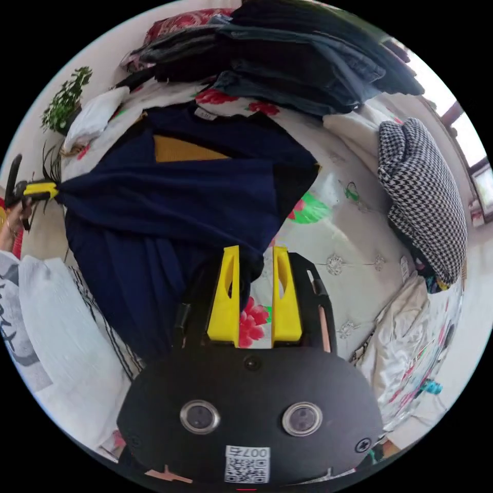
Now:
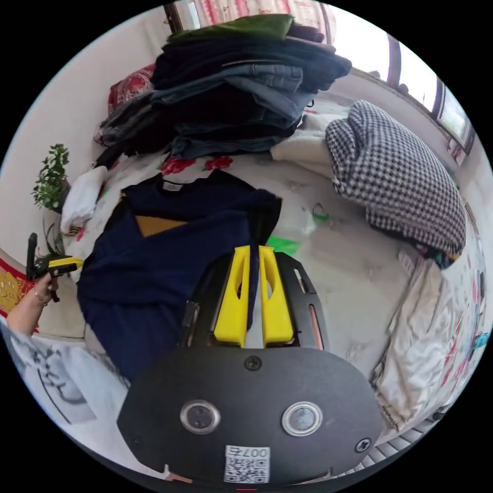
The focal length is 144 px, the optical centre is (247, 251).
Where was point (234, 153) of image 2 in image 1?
[282, 106]
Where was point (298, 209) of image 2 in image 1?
[335, 180]
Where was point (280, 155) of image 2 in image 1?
[330, 126]
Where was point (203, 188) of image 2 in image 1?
[241, 124]
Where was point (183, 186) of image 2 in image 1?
[218, 117]
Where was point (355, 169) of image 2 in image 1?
[401, 168]
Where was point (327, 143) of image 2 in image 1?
[380, 135]
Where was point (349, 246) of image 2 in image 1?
[368, 231]
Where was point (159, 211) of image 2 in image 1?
[187, 135]
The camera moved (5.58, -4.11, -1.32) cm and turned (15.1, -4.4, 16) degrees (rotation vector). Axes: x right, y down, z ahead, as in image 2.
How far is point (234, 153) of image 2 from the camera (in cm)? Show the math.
Match in image 1: (282, 106)
Lens distortion: too large to triangulate
Depth: about 37.6 cm
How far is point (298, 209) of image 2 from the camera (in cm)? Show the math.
Match in image 1: (335, 180)
Lens distortion: too large to triangulate
Depth: about 28.1 cm
